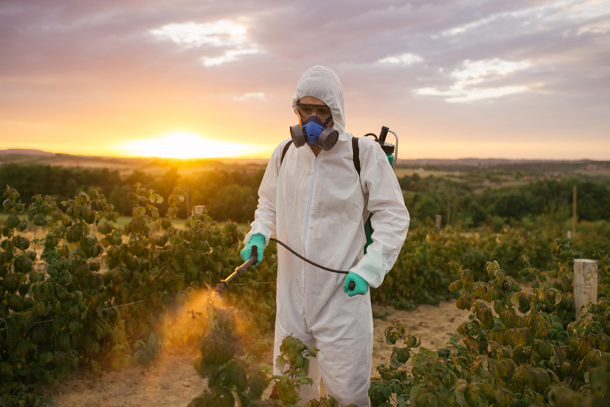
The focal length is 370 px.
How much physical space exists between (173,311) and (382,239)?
204 centimetres

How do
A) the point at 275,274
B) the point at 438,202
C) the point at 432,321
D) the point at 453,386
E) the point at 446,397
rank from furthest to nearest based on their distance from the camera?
the point at 438,202, the point at 432,321, the point at 275,274, the point at 453,386, the point at 446,397

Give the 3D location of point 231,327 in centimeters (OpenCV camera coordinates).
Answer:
(-19, 32, 94)

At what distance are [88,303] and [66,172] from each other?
37.8m

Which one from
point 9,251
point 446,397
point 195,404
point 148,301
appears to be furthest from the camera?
point 148,301

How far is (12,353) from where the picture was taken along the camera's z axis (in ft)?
7.64

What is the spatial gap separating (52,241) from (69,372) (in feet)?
2.98

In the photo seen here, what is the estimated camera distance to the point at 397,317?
4605mm

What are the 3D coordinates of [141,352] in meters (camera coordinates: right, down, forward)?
(-1.22, 1.11, 2.75)

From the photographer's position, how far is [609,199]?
1610 inches

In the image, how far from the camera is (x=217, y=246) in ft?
10.2

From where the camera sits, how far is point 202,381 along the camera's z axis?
2.91 meters

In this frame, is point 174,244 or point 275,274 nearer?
point 174,244

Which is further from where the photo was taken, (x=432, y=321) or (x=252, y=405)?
(x=432, y=321)

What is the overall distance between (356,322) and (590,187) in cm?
5313

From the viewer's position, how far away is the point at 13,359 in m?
2.32

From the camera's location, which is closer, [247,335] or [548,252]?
[247,335]

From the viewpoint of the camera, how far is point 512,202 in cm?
4109

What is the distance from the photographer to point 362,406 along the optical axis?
1736 millimetres

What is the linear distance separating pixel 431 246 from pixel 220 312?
4891 mm

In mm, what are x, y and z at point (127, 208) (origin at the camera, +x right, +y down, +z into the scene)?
(-14565, 438, 30172)

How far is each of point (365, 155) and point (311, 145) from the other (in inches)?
10.2

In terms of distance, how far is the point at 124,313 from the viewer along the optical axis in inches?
115
